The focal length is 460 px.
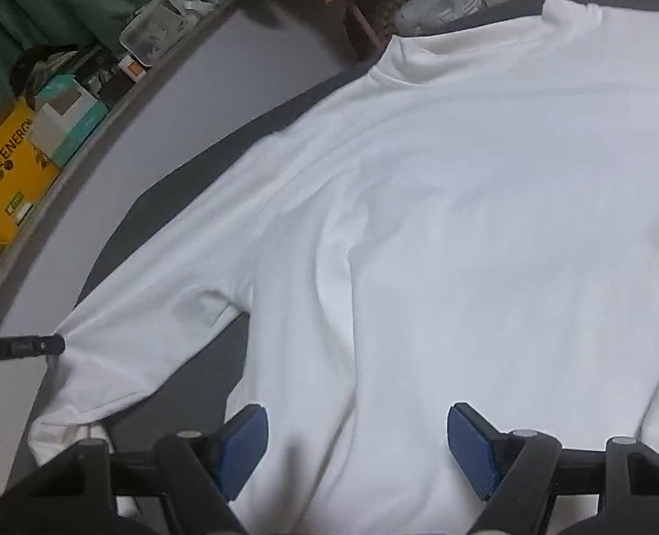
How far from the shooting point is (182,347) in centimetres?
36.4

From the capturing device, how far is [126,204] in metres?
0.81

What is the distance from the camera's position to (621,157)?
204 millimetres

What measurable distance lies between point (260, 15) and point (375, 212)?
1247 millimetres

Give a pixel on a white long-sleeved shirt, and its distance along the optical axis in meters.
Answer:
(504, 223), 0.229 meters

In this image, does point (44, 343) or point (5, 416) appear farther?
point (5, 416)

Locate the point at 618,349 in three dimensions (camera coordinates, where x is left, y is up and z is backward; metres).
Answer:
(-0.115, -0.031, -0.154)

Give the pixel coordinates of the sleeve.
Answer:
(155, 322)

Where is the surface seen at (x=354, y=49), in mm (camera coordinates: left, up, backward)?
(-85, 831, -1600)

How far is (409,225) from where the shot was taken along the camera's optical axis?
0.878 ft

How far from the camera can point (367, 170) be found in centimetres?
33.5

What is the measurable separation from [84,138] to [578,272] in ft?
3.70

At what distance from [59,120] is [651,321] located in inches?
46.30

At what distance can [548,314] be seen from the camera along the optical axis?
0.18 meters

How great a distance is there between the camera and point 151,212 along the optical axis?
70.0 centimetres

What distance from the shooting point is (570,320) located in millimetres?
175

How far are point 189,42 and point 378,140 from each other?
86.5 centimetres

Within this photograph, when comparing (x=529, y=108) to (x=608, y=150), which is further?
(x=529, y=108)

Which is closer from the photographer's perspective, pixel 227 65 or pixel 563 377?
pixel 563 377
